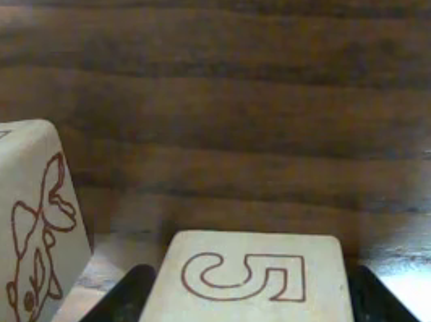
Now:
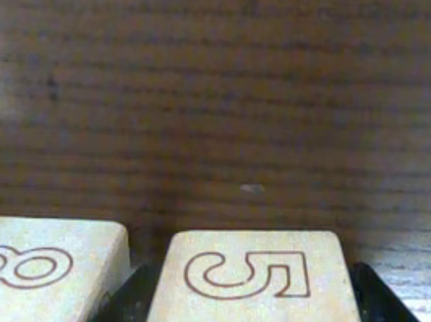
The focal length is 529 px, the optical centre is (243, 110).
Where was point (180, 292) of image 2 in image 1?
moved
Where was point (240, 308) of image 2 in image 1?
moved
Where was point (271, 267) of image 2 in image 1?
moved
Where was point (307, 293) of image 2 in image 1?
moved
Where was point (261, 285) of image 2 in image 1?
moved
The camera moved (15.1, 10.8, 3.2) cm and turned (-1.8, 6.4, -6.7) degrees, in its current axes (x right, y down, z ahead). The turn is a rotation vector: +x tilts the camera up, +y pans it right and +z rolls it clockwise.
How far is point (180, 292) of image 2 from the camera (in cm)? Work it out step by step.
Same point in image 1: it moved, so can't triangulate
Depth by eye ≈ 7.9 cm
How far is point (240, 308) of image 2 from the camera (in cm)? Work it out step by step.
Same point in image 1: it moved, so can't triangulate
Depth by eye ≈ 7.6 cm
